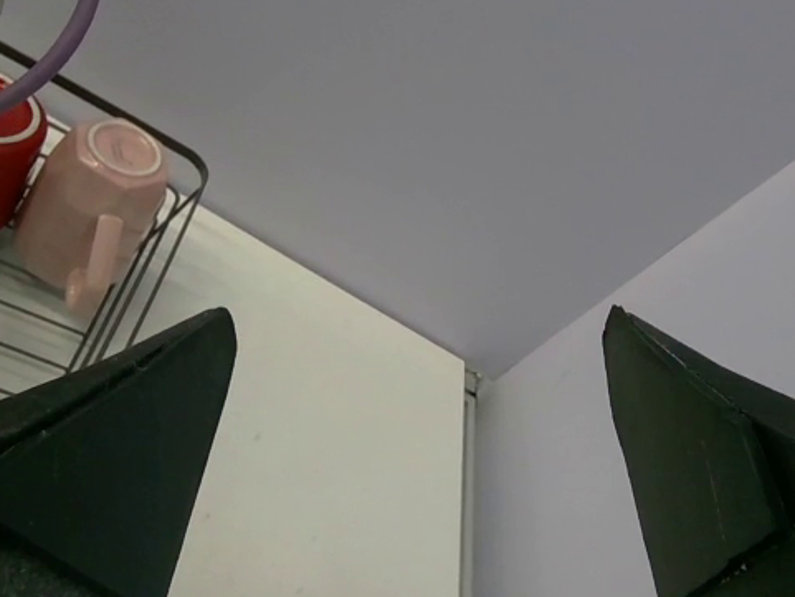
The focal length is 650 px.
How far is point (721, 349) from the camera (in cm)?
52.0
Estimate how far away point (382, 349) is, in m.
0.68
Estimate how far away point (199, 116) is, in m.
0.58
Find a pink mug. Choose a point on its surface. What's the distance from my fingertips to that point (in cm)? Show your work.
Where the fingertips would meet: pixel (416, 325), depth ≈ 14.9 cm
Pink mug: pixel (98, 194), depth ≈ 41.7 cm
Ahead = object depth - fingertip depth = 41.7 - 14.9 = 26.8 cm
Right of the fingertips ≈ -21.5 cm
Down from the fingertips ≈ -5.1 cm
Distance = √(ahead² + right² + down²) = √(26.8² + (-21.5)² + (-5.1)²) = 34.7 cm
